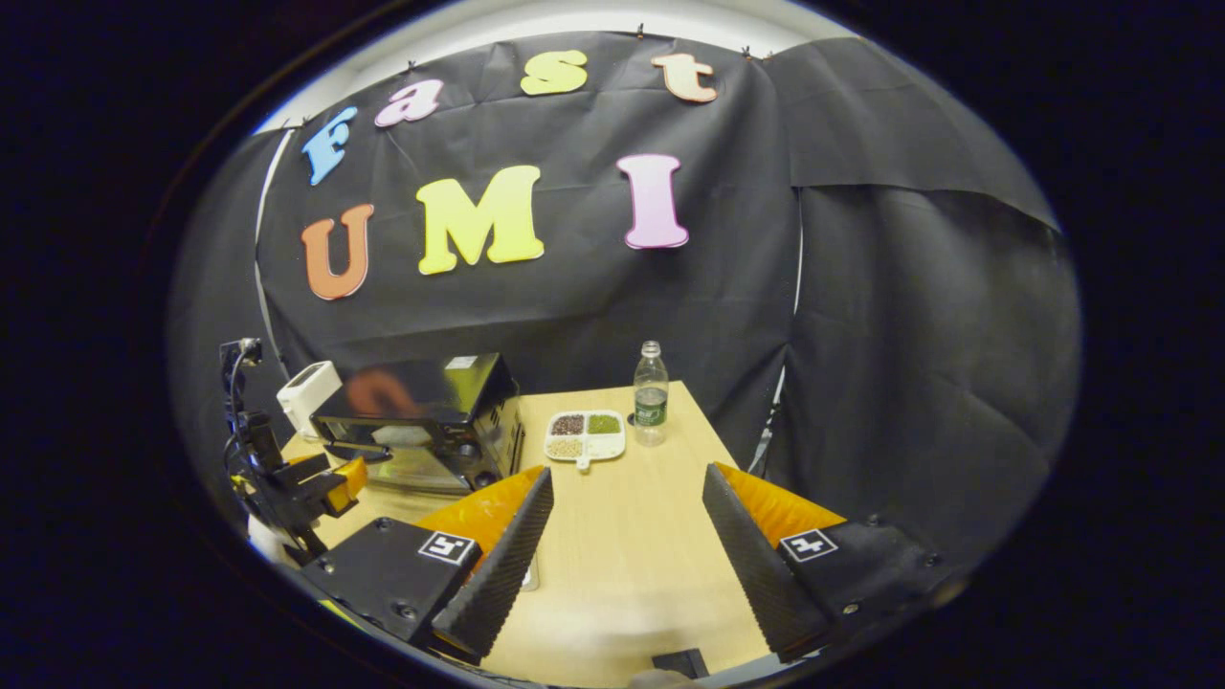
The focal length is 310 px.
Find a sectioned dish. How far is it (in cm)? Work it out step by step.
Position in the image: (586, 435)
Edges: (545, 439), (625, 439)
Size in pixels = 625 - 545 = 80 px
Real size ≈ 15.8 cm
Depth = focal length * real size / size in pixels = 310 * 15.8 / 80 = 61.2 cm
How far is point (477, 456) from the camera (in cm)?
37.1
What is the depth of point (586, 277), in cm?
75.8
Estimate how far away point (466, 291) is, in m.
0.741
